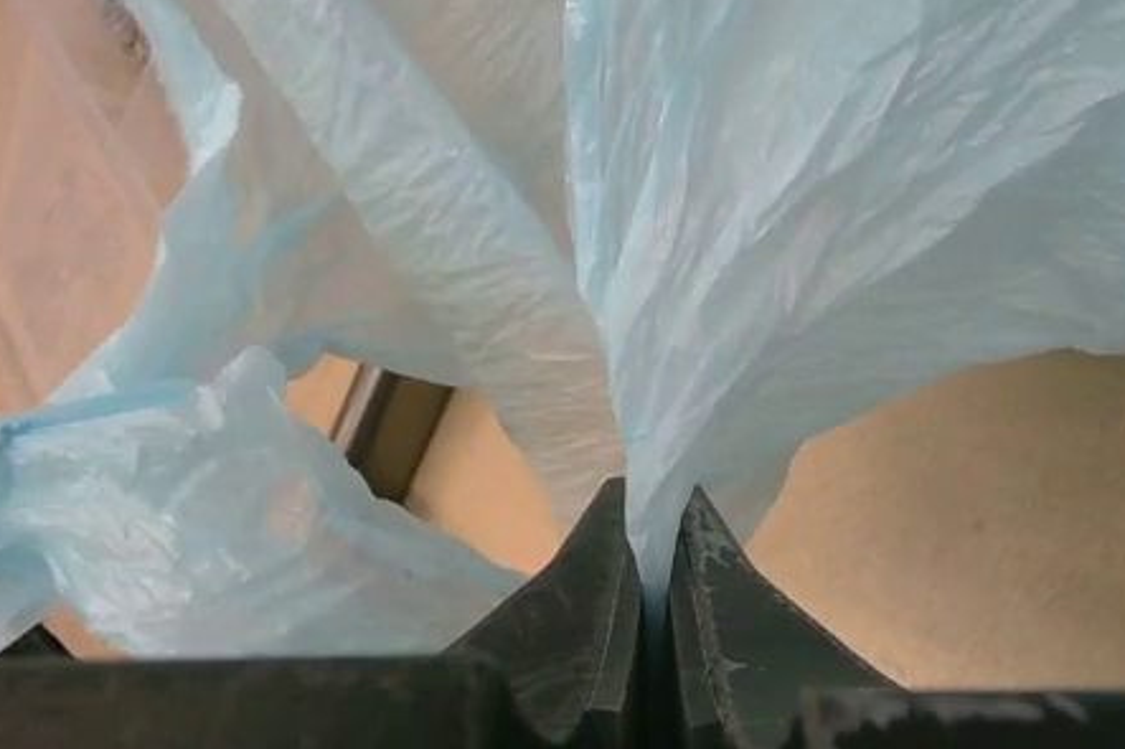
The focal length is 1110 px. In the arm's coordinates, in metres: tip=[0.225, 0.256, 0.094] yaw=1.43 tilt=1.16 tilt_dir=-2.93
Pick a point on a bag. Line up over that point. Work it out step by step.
Bag: at (1098, 24)
Where the gripper would land: (930, 530)
Offset right in the image: about 0.062 m
Offset up in the image: about 0.053 m
Image right, in the arm's axes = (cos(yaw), sin(yaw)) = (cos(1.43), sin(1.43)) = (0.140, 0.990)
Image up, in the arm's axes = (-sin(yaw), cos(yaw)) = (-0.990, 0.140)
Move = offset right * image right + offset up * image up = 0.062 * (0.140, 0.990) + 0.053 * (-0.990, 0.140) = (-0.044, 0.069) m
New position = tip + move = (0.225, 0.256) + (-0.044, 0.069) = (0.181, 0.325) m
Length of the move = sqrt((-0.044)^2 + 0.069^2) = 0.082 m
Lined up before the move (within 0.02 m)? 0.082 >= 0.02, so no
